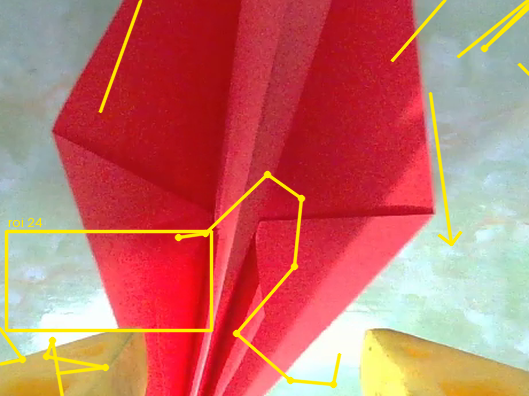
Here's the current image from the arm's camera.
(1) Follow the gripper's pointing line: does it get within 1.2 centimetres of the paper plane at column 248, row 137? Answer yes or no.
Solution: No
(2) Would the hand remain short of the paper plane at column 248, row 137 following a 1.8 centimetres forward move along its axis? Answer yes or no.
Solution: Yes
